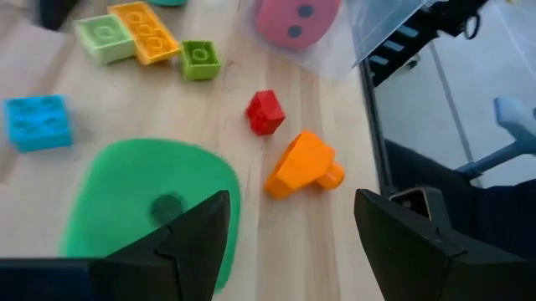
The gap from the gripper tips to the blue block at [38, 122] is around 18.5 centimetres.
